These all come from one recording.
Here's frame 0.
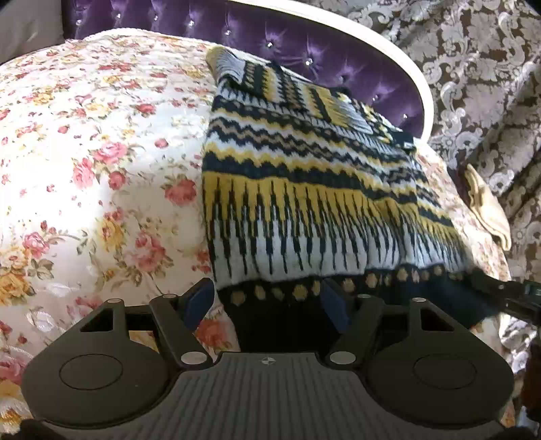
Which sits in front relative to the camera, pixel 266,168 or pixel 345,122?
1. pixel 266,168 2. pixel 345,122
1
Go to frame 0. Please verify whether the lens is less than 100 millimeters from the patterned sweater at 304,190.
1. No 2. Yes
1
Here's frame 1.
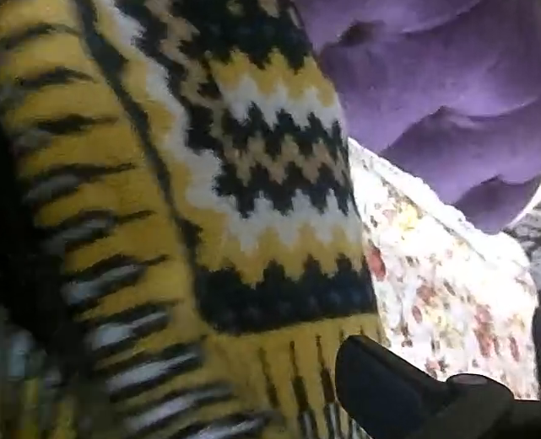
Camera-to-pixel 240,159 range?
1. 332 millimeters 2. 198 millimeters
2
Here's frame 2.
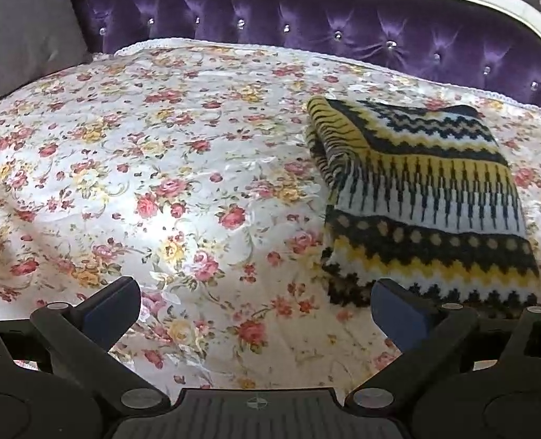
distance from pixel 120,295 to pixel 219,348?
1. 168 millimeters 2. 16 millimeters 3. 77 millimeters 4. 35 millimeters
1
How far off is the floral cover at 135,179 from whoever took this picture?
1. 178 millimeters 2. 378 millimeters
2
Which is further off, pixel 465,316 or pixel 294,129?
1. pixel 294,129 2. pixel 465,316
1
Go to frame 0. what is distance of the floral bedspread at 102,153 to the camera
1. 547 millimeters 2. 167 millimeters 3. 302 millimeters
2
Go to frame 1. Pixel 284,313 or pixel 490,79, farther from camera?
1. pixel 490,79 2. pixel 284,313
1
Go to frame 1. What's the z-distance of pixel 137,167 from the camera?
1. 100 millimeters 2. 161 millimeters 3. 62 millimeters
2
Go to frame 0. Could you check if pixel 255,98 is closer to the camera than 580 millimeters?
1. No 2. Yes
2
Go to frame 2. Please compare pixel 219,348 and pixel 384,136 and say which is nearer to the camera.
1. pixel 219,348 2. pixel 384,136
1
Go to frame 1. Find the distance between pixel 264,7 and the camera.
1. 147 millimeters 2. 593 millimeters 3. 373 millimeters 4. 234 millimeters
4
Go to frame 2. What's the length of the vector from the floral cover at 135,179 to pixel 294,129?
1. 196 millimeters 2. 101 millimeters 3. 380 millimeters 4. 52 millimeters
1
